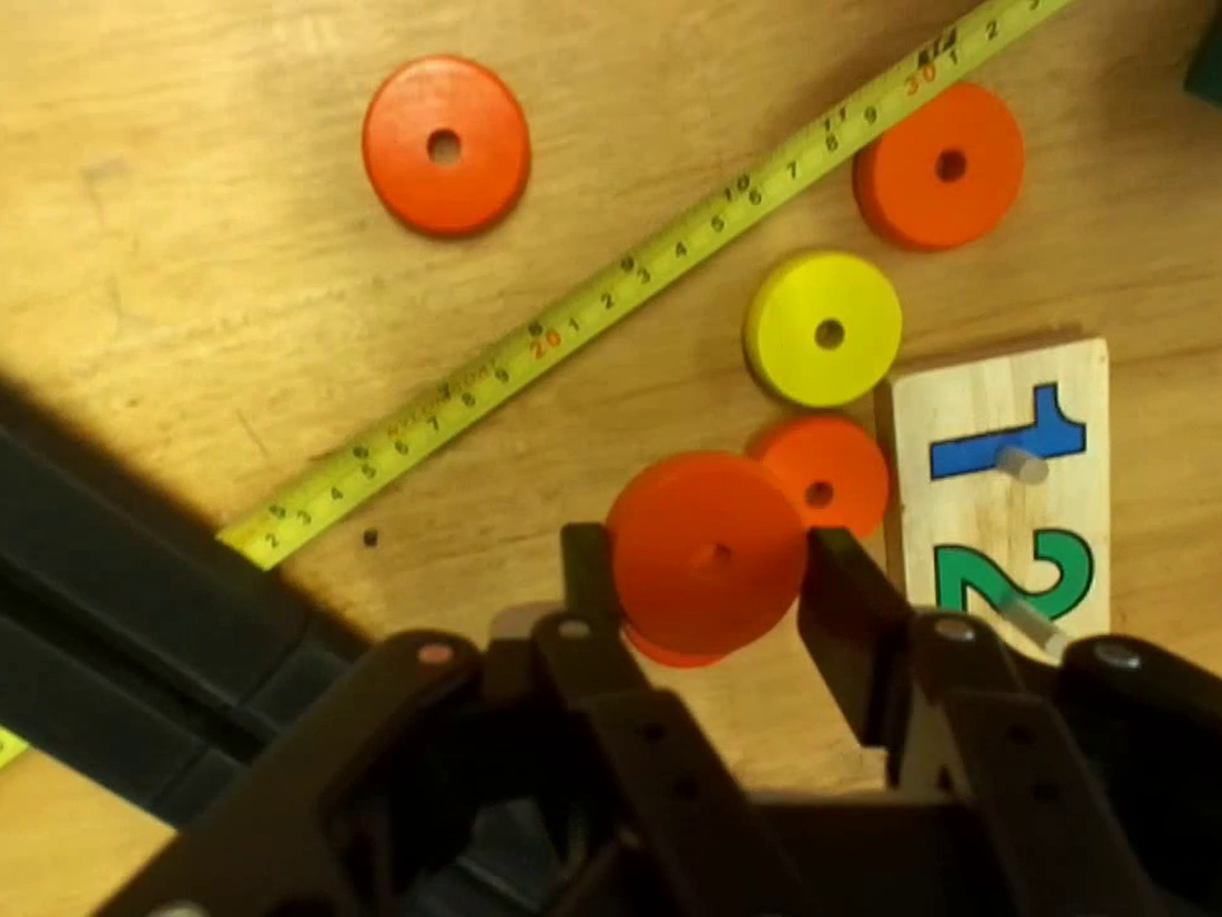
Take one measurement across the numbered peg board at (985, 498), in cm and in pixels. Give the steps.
Real size ≈ 5.4 cm
Endpoints: (895, 500), (1109, 497)
Size in pixels = √((1109 - 895)² + (500 - 497)²) = 214 px
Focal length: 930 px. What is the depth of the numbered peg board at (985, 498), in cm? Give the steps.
Distance = focal length · real size / size in pixels = 930 · 5.4 / 214 = 23.5 cm
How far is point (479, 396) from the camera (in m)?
0.22
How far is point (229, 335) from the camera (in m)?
0.22
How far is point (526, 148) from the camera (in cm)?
20.4
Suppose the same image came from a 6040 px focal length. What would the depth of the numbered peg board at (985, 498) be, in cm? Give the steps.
Distance = focal length · real size / size in pixels = 6040 · 5.4 / 214 = 152.4 cm
